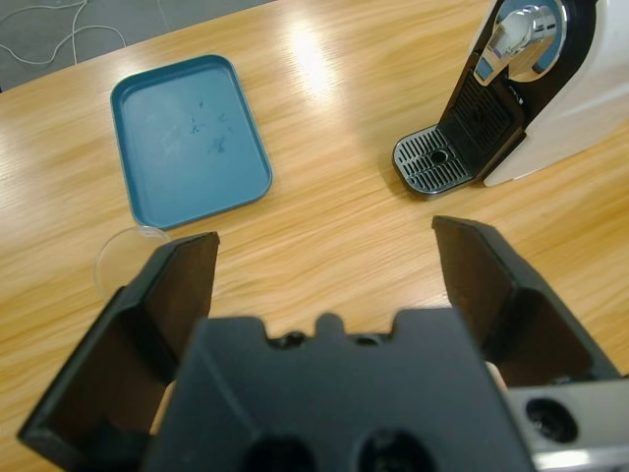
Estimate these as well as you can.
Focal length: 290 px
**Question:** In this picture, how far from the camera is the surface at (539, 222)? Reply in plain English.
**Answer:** The surface at (539, 222) appears at a camera distance of 349 mm.

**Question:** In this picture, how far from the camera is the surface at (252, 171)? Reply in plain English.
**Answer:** The surface at (252, 171) appears at a camera distance of 364 mm.

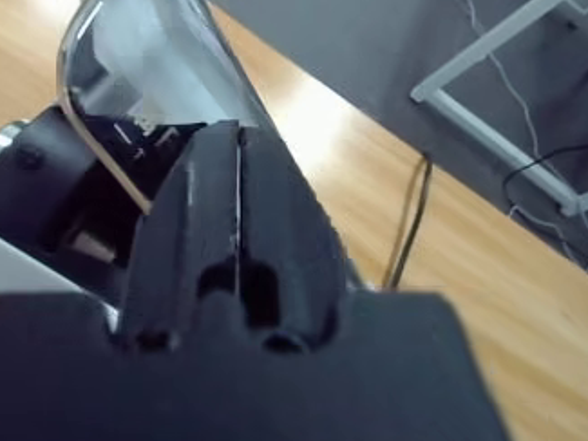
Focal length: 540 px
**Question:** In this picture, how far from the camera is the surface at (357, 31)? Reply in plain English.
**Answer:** The surface at (357, 31) appears at a camera distance of 1890 mm.

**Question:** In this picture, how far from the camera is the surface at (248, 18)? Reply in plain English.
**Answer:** The surface at (248, 18) appears at a camera distance of 1634 mm.

